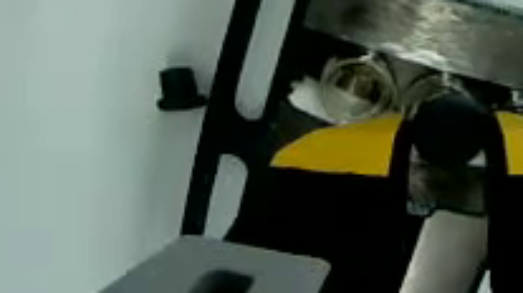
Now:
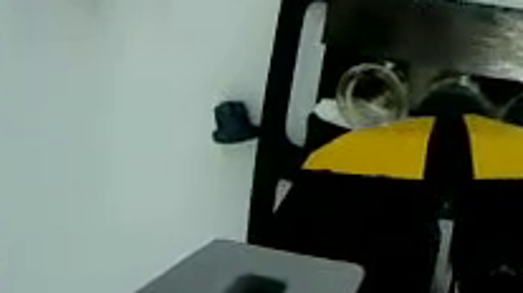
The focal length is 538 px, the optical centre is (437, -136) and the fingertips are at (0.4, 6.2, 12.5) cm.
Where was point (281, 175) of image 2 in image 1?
[226, 149]
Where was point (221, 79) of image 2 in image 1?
[166, 42]
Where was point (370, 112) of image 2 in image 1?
[344, 101]
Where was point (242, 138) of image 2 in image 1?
[186, 106]
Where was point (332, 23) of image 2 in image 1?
out of view
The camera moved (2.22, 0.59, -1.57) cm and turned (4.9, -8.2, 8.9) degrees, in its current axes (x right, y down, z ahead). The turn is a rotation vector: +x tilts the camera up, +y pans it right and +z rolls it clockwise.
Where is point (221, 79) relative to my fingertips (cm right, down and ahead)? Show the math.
In image 1: (166, 42)
Lens distortion: too large to triangulate
Depth by eye ≈ 19.1 cm
Right of the camera ≈ -8.7 cm
Down from the camera ≈ 8.7 cm
Offset = (right, down, depth) − fingertips = (-8.7, 8.7, 19.1) − (0.4, 6.2, 12.5) = (-9.1, 2.5, 6.6) cm
Would the fingertips close on that exact spot? no
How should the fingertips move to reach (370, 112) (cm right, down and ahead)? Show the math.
In image 1: (344, 101)
Lens distortion: large, but it has little effect on this depth
Without the rotation = (344, 101) rotated by (-4.9, 8.2, -8.9) degrees = (462, 162)
Parallax in x = 462 − 370 = 92 px
Pixels from centre = 462 − 437 = 25 px
Depth = (focal length × move right − pixels from centre × move ahead) / parallax = (538 × 2.22 − 25 × (-1.57)) / 92 = (1194.36 − (-39.25)) / 92 = 1233.61 / 92 = 13.4 cm
Right of the camera ≈ -1.8 cm
Down from the camera ≈ 6.7 cm
Offset = (right, down, depth) − fingertips = (-1.8, 6.7, 13.4) − (0.4, 6.2, 12.5) = (-2.2, 0.5, 0.9) cm
Would the fingertips close on that exact spot? maybe
